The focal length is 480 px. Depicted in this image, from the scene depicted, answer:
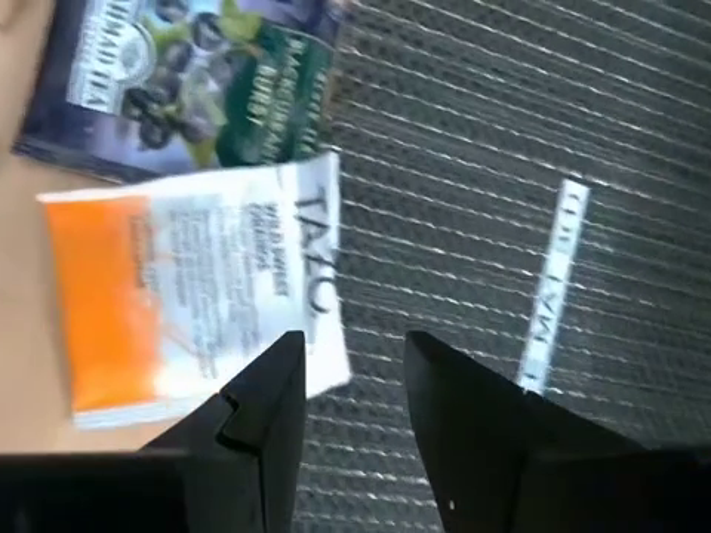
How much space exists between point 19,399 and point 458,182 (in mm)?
140

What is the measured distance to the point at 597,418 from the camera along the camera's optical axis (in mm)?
171

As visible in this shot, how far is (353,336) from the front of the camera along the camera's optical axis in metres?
0.145

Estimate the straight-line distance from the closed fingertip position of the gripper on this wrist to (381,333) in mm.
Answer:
39

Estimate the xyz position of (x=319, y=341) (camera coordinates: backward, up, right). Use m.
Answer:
(-0.141, -0.022, -0.011)

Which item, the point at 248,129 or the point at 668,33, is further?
the point at 668,33

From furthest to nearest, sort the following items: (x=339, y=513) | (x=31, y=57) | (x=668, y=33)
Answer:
1. (x=668, y=33)
2. (x=339, y=513)
3. (x=31, y=57)

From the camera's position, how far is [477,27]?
0.515ft

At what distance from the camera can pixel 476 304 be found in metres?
0.157

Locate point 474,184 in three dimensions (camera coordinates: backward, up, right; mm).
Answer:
(-157, 26, 38)

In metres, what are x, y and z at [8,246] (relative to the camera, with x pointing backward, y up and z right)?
(-0.117, 0.005, -0.090)

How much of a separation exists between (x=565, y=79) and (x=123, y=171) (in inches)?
5.67

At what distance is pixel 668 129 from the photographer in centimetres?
18.0

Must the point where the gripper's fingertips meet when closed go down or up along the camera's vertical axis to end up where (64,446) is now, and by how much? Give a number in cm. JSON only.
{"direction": "down", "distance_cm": 2.9}

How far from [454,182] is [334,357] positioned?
6.6 centimetres

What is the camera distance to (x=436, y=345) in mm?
97

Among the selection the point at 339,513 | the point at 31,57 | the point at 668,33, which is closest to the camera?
the point at 31,57

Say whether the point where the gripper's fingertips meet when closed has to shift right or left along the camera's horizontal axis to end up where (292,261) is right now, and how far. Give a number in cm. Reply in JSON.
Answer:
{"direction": "left", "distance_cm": 2.0}

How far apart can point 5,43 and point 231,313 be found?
9.3cm

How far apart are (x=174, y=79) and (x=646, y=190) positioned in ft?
0.530

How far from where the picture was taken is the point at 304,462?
0.141 m

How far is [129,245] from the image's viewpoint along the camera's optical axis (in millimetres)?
125

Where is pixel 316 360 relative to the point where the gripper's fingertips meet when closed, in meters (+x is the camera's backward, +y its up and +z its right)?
(-0.032, -0.009, -0.013)

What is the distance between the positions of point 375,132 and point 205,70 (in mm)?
53

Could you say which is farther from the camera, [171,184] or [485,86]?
[485,86]

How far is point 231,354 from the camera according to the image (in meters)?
0.133

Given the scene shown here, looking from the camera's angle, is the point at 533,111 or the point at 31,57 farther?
the point at 533,111
